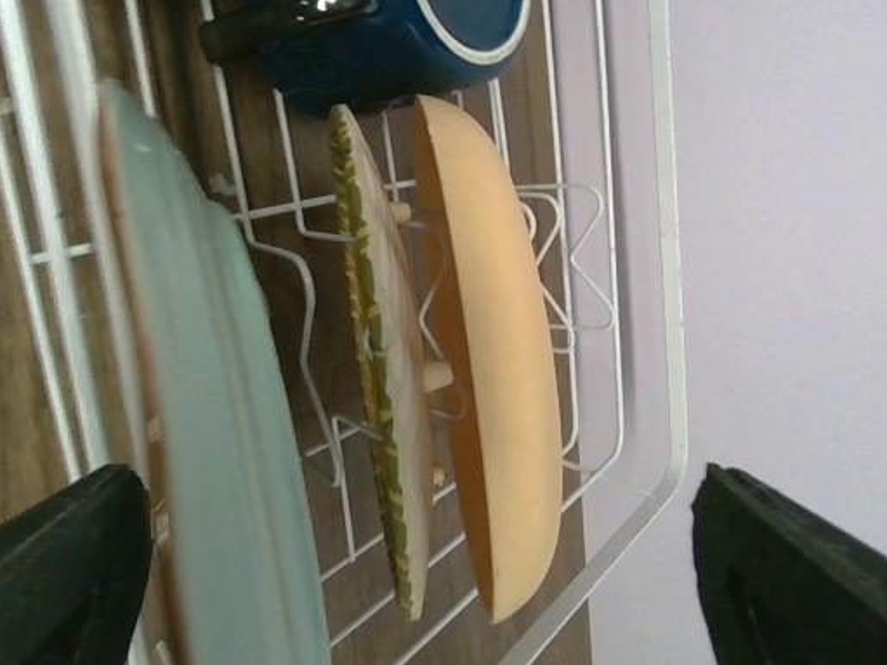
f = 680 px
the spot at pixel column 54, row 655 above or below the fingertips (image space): Below.
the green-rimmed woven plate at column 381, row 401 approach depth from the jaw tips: 0.065 meters.
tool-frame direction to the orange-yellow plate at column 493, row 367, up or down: Down.
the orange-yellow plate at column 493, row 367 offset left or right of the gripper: 0.019 meters to the right.
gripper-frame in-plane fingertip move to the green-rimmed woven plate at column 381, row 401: 0.010 meters to the left and 0.030 meters down.
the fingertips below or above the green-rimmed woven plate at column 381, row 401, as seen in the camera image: Below.
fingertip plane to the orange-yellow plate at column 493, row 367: 0.078 meters.
